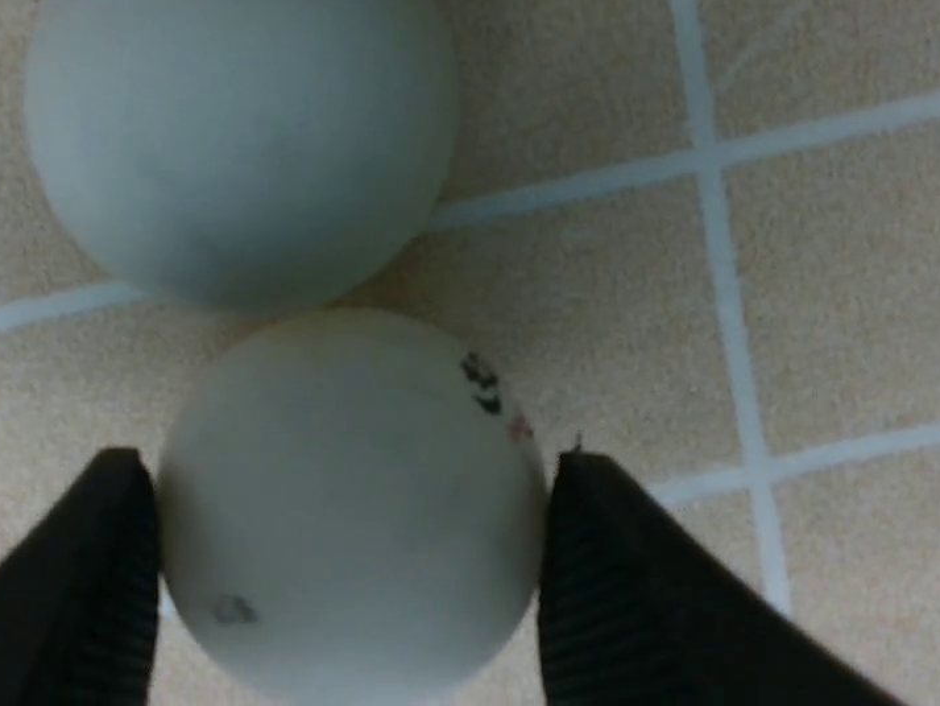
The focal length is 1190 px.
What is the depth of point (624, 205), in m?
0.14
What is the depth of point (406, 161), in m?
0.10
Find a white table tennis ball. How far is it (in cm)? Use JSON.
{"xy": [350, 463], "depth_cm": 10.5}
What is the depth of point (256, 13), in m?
0.10
